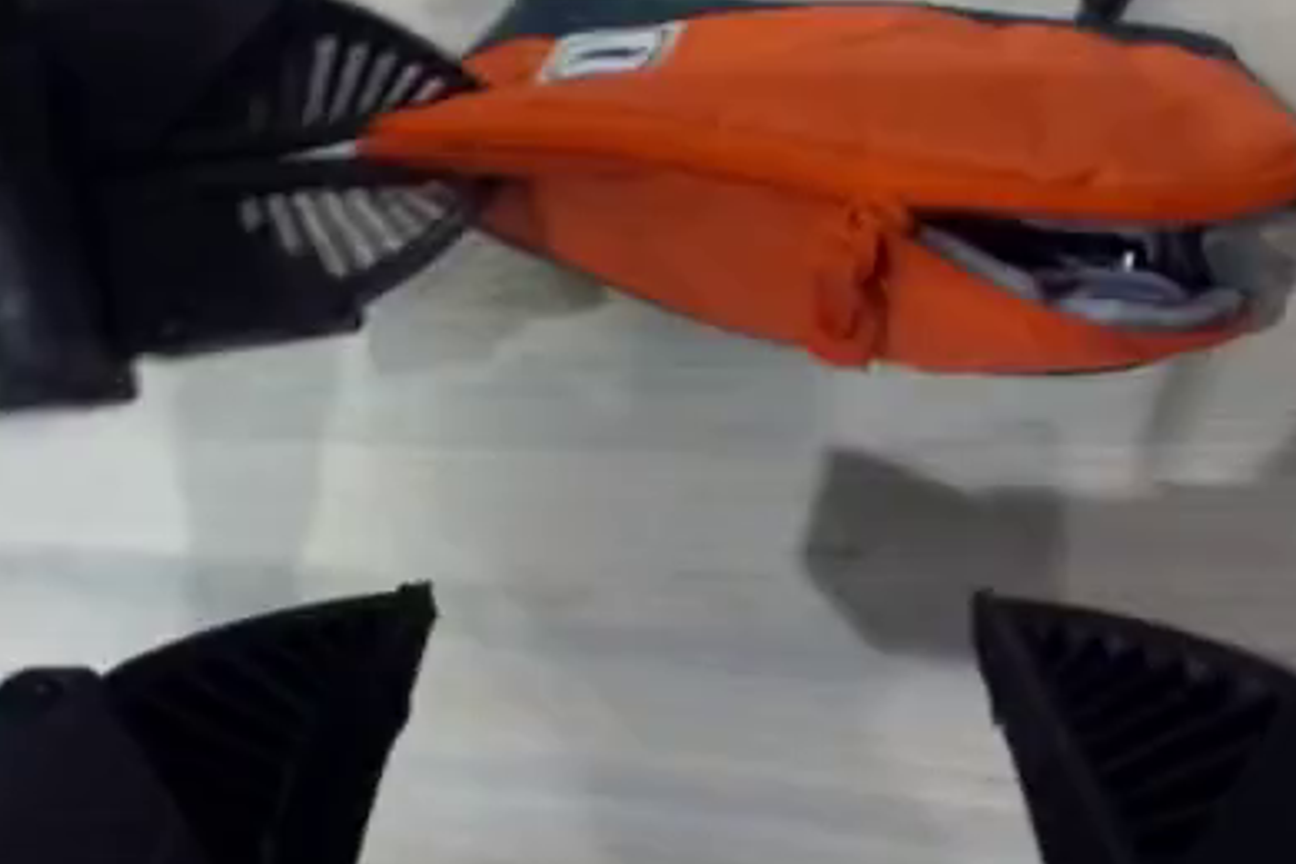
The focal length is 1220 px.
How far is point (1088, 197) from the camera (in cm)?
23.9
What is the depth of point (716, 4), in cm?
34.4
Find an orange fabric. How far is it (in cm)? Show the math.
Location: (729, 171)
Edge pixels: (366, 151), (1268, 211)
Apparent size = sqrt((1268 - 366)^2 + (211 - 151)^2) = 904 px
Actual size: about 20.3 cm
Depth = focal length * actual size / apparent size = 1220 * 20.3 / 904 = 27.4 cm
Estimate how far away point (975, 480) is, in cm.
33.7
